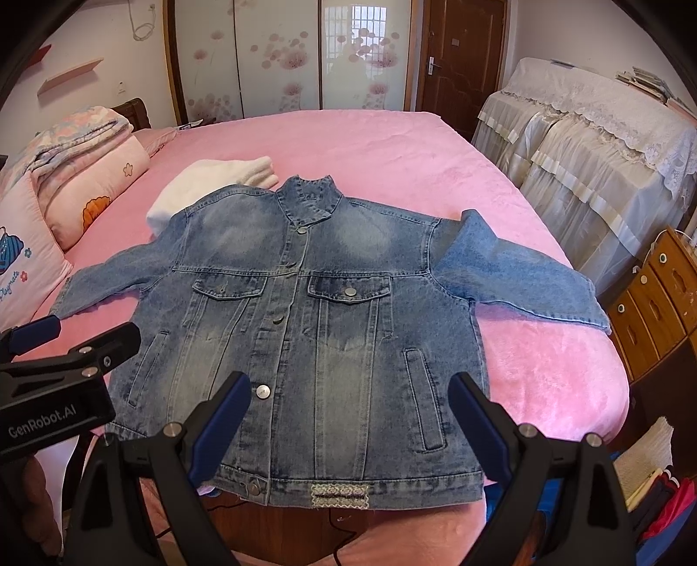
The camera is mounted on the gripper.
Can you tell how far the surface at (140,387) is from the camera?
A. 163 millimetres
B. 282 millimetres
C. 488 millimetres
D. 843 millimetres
B. 282 millimetres
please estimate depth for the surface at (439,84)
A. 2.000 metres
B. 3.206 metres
A. 2.000 metres
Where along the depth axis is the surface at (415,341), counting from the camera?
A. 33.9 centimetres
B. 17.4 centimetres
A. 33.9 centimetres
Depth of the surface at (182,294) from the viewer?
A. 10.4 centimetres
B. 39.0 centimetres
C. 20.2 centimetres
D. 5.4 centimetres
B. 39.0 centimetres
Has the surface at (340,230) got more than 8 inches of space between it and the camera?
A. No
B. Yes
B. Yes
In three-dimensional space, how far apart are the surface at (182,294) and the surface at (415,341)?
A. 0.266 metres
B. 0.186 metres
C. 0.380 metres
C. 0.380 metres
